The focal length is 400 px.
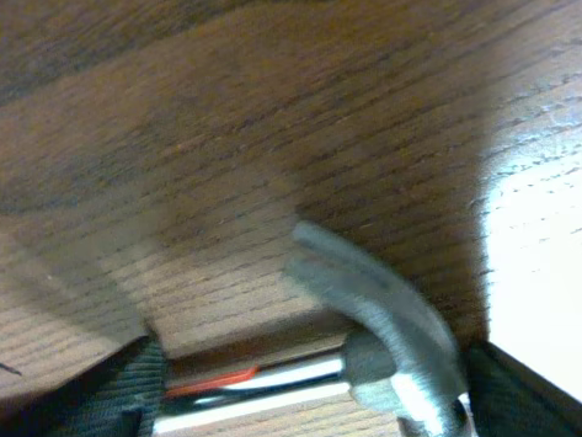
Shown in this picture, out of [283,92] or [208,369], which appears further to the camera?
[208,369]

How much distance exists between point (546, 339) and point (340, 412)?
0.182 feet

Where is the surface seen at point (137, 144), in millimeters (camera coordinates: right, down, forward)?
(-26, -13, 71)

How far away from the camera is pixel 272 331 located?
9.2cm

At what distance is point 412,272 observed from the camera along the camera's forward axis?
8.0 cm

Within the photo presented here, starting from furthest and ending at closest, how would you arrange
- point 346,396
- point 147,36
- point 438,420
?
point 346,396 > point 438,420 > point 147,36

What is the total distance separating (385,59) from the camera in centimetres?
6.0

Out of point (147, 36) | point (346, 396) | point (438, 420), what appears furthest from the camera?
point (346, 396)

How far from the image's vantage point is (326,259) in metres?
0.078

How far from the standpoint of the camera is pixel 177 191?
75mm

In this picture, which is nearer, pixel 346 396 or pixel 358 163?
pixel 358 163

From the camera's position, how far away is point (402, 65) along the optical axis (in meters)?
0.060

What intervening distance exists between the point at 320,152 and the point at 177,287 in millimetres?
44

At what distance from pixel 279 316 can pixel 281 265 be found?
1.5 cm

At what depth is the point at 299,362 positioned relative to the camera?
0.095 meters

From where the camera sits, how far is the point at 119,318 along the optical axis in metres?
0.094

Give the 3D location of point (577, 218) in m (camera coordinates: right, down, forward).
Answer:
(0.053, 0.000, 0.071)

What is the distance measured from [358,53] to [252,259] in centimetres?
4.4

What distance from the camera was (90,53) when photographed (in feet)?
0.208

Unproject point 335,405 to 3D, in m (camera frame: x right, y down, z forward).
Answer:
(0.012, 0.050, 0.106)

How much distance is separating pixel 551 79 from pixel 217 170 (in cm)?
5.6

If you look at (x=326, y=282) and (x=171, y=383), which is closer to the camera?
(x=326, y=282)

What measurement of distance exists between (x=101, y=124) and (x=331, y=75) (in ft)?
0.130
